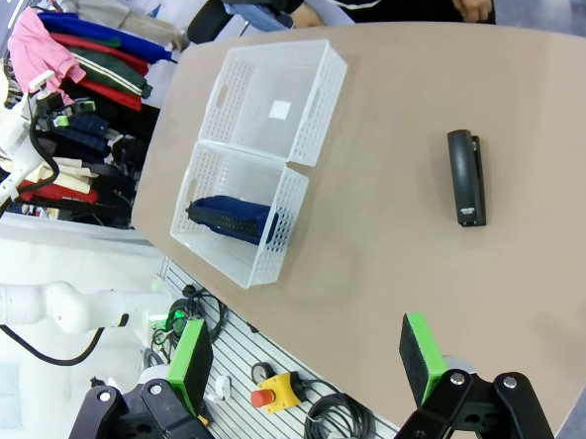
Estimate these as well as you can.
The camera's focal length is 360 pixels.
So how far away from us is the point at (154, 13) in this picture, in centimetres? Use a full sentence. In camera coordinates, the point at (154, 13) has a depth of 404.9 cm.
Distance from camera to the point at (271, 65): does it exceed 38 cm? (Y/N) Y.
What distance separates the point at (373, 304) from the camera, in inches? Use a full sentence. Relative to the camera, the point at (373, 304) sits at a depth of 19.6 in.
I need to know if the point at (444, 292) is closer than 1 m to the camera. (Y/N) Y.
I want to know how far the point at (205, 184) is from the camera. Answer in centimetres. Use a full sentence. Relative to the camera, the point at (205, 184) sits at a depth of 78.0 cm.
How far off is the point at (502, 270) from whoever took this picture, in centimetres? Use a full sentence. From the viewpoint of this photo, the point at (502, 270) is 38.5 cm away.
